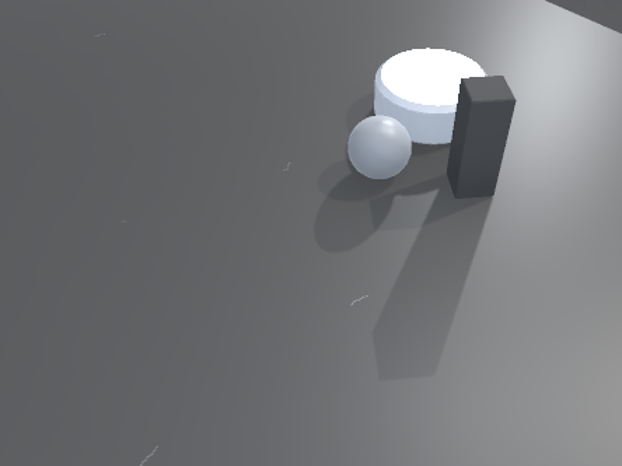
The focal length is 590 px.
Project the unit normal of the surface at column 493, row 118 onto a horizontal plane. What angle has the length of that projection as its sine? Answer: Roughly 90 degrees
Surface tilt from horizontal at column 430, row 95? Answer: Roughly 0 degrees
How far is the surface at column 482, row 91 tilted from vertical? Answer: Roughly 90 degrees
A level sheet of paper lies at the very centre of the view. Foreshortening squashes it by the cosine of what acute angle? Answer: Roughly 43 degrees
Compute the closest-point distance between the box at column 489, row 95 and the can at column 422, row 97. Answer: Roughly 3 cm
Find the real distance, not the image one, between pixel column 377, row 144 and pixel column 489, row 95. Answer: Roughly 8 cm
